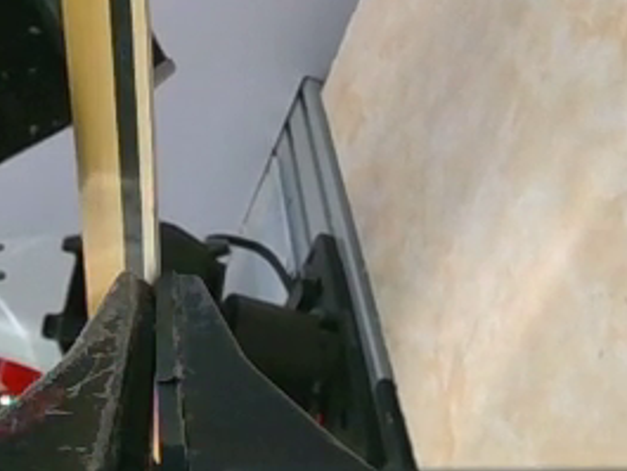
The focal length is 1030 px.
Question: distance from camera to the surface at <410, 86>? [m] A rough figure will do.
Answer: 0.59m

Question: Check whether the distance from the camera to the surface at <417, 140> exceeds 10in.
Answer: Yes

